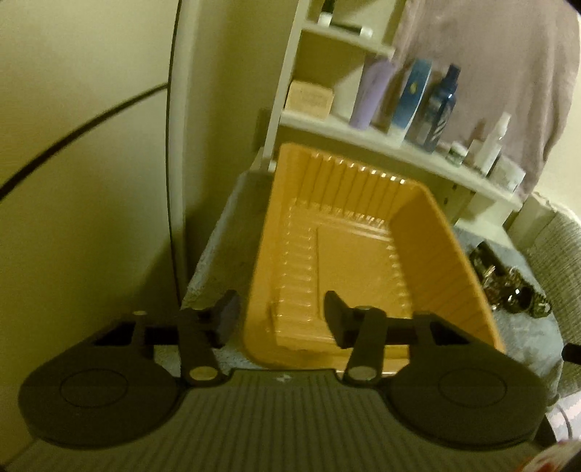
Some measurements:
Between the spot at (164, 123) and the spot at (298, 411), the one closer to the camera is the spot at (298, 411).
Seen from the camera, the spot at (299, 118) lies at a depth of thirty-four centimetres.
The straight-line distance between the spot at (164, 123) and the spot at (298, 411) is forty-five centimetres.
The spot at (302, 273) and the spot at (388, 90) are thirty-one centimetres apart.
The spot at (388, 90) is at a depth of thirty-six centimetres.
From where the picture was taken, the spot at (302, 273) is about twenty-seven centimetres away.
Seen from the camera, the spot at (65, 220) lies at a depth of twenty-one centimetres.
